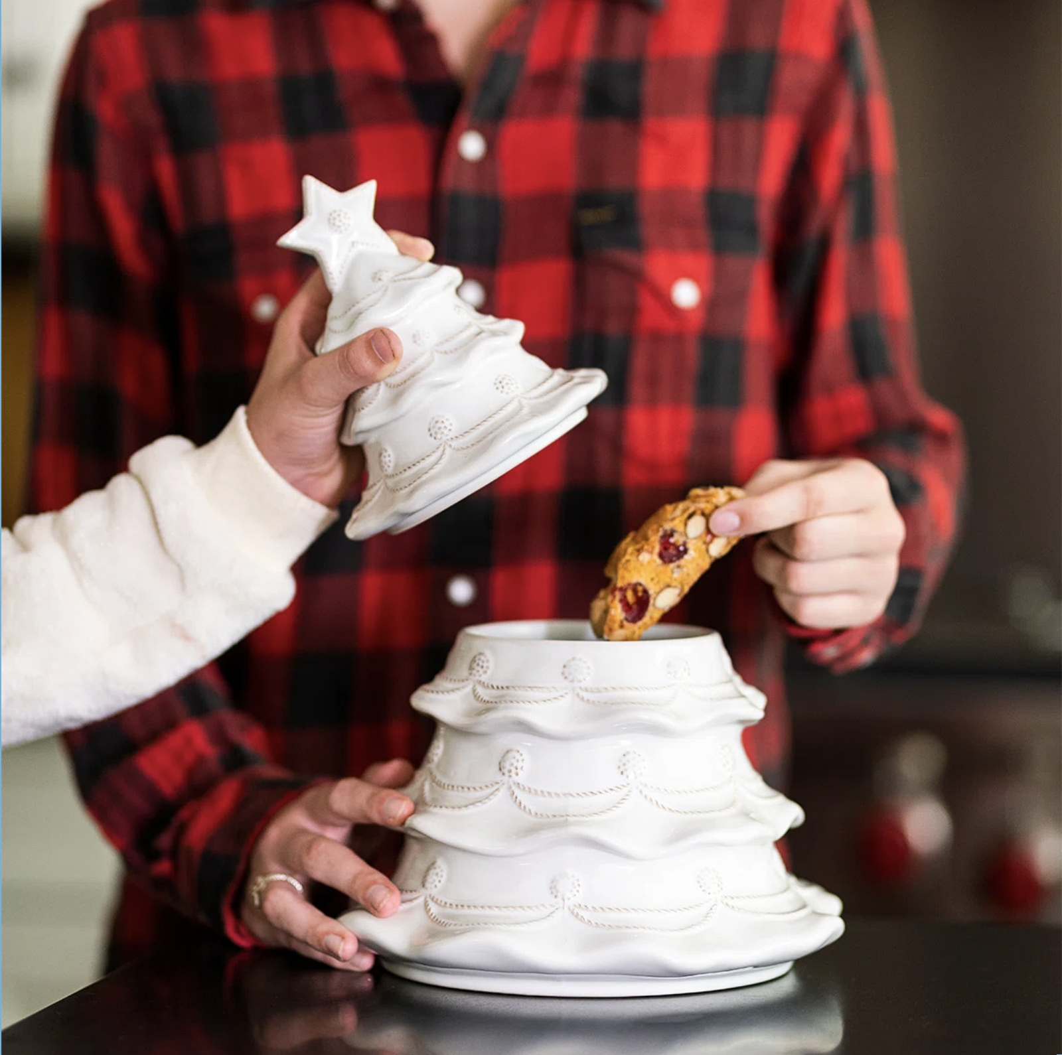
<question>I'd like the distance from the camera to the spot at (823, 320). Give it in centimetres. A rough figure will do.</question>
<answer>129</answer>
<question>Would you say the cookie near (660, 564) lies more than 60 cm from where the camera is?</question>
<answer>Yes.</answer>
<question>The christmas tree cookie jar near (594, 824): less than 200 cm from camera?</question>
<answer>Yes.</answer>
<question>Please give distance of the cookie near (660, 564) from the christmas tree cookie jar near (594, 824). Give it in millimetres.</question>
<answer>139</answer>
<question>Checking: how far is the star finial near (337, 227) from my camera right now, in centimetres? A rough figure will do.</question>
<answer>94</answer>
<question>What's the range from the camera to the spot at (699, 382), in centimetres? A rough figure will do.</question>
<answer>125</answer>
